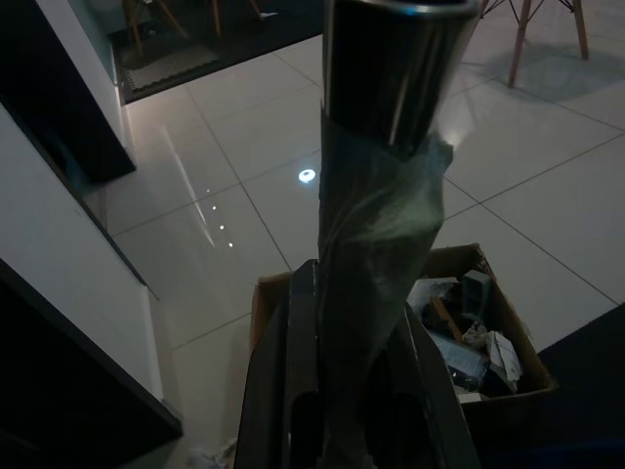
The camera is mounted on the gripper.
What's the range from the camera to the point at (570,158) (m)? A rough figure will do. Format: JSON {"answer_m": 1.01}
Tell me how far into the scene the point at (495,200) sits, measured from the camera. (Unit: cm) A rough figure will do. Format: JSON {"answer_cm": 99}
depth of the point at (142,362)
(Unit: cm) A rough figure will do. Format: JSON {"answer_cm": 72}
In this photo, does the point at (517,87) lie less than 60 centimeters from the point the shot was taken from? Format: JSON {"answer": false}
